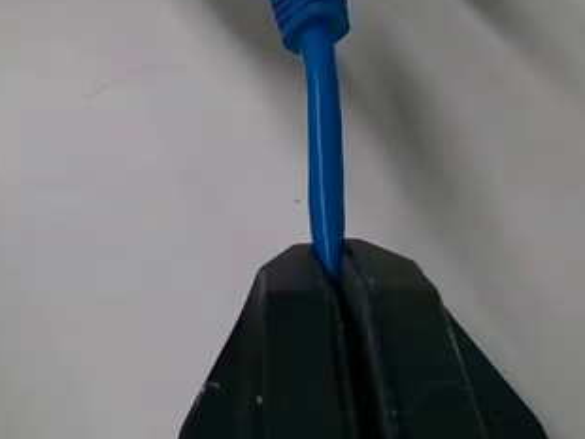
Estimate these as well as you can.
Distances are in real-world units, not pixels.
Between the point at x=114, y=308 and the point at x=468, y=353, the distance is 4.2 inches.
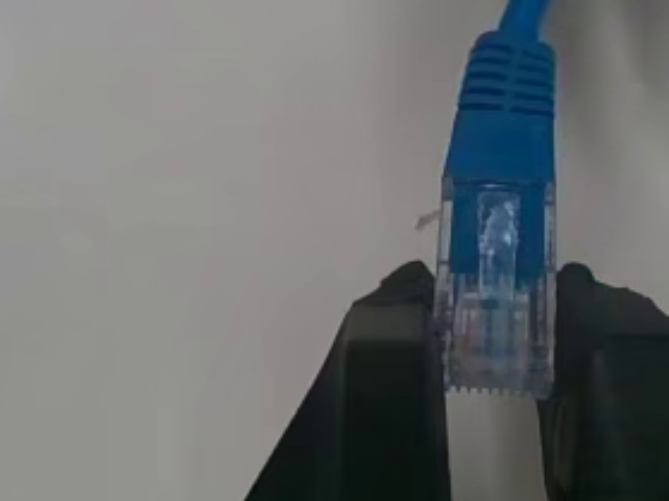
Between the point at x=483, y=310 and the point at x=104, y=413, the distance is 4.8 inches.
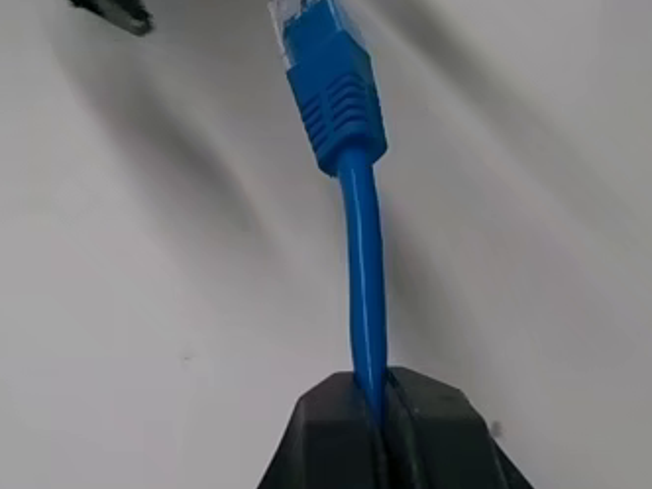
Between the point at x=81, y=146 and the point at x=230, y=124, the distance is 1.5 inches.
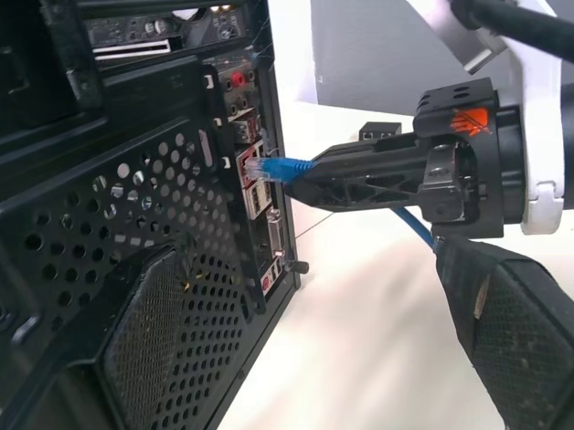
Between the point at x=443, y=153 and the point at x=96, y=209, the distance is 4.9 inches.
